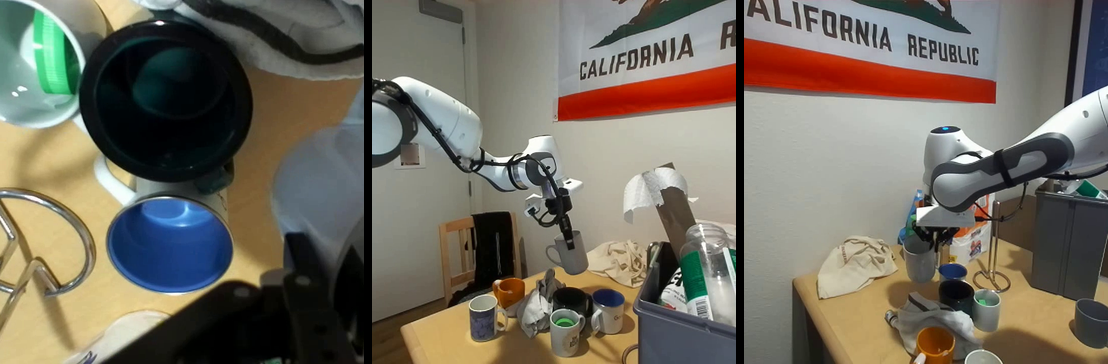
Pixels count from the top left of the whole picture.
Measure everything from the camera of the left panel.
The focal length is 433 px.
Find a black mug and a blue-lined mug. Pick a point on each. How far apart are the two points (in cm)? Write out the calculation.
Black mug: at (165, 100), depth ≈ 32.4 cm
Blue-lined mug: at (172, 247), depth ≈ 39.1 cm
Difference in the image plane ≈ 11.5 cm
Depth difference = 39.1 - 32.4 = 6.7 cm
Total distance = sqrt(difference in the image plane^2 + depth difference^2) = sqrt(11.5^2 + 6.7^2) = 13.3 cm
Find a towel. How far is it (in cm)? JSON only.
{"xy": [292, 26], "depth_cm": 27.7}
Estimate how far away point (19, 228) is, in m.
0.410
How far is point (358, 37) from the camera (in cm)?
26.2
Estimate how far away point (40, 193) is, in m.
0.389
